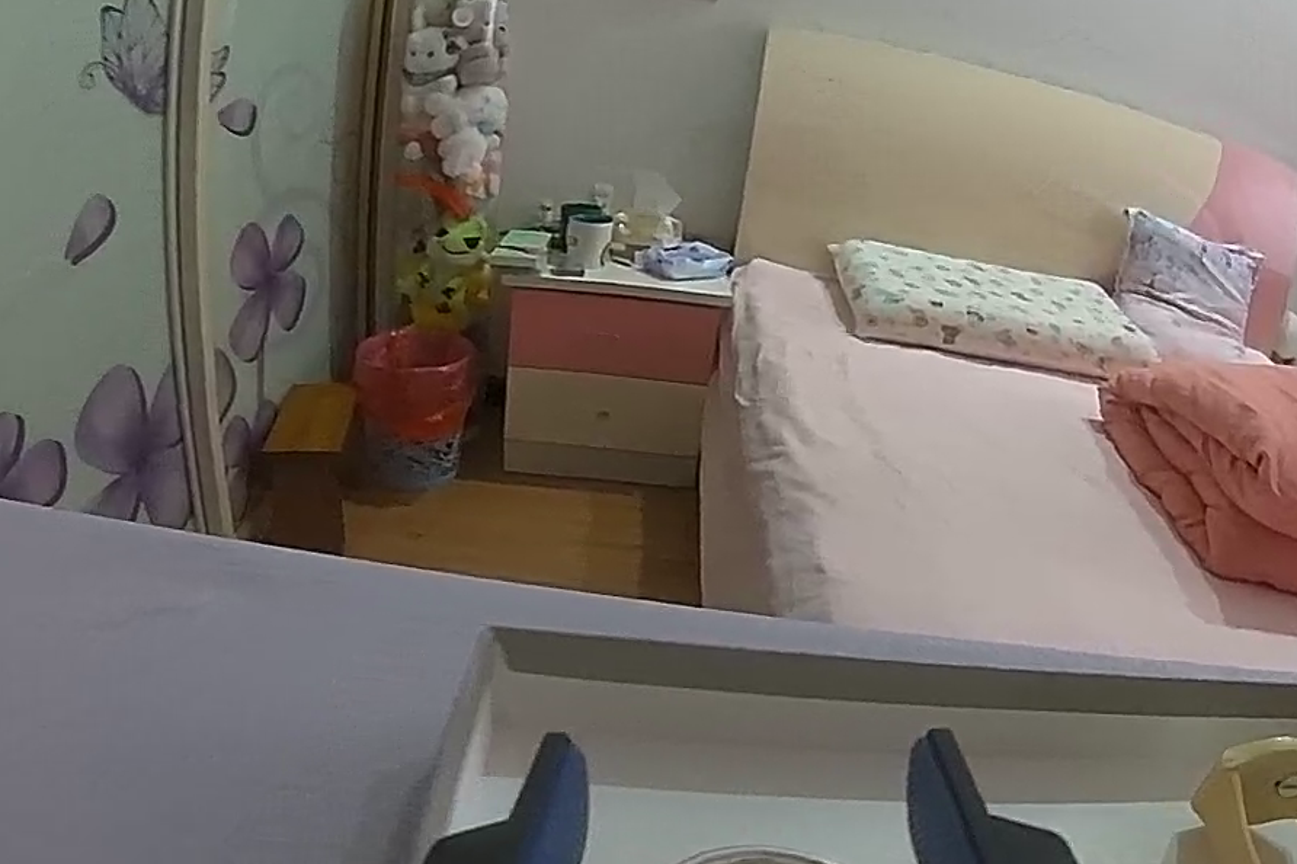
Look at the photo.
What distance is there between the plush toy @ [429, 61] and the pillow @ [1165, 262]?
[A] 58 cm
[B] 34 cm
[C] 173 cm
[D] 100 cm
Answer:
C
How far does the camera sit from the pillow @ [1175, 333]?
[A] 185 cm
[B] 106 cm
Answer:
A
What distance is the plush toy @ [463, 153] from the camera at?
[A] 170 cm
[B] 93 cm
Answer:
A
